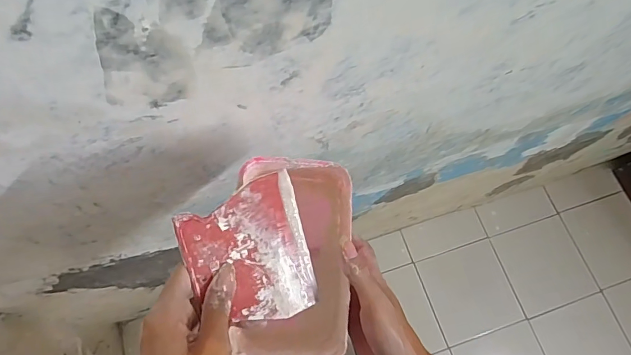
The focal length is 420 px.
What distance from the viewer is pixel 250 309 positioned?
1.160 ft

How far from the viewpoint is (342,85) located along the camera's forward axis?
1.501ft

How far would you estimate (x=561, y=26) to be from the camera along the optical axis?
0.498 m

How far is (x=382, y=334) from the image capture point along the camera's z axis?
1.175ft

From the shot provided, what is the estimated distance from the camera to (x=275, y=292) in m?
0.365

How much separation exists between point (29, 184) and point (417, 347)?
41.4 cm

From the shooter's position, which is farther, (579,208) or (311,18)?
(579,208)

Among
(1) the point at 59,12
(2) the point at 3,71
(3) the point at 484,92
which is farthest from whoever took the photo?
(3) the point at 484,92

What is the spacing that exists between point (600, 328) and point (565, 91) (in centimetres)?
116.2

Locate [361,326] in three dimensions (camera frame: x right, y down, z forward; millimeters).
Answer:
(41, 131, 373)

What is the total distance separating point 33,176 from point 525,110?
722mm

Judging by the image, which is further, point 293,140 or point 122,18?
point 293,140

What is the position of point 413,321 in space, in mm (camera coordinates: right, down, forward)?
(335, 492, 1444)

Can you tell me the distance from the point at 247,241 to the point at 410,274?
4.038 ft

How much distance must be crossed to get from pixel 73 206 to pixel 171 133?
0.616 feet

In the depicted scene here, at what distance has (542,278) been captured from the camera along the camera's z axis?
1.516 meters

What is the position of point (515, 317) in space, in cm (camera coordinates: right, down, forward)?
(71.1, 49.9, 150.4)

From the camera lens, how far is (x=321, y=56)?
1.303ft

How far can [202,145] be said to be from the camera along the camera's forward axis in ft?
1.566

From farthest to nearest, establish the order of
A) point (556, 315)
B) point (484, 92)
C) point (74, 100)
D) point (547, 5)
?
point (556, 315) → point (484, 92) → point (547, 5) → point (74, 100)

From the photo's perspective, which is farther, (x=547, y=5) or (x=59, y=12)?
(x=547, y=5)

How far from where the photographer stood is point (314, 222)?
45.8 cm

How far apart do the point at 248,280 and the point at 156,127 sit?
0.176 m
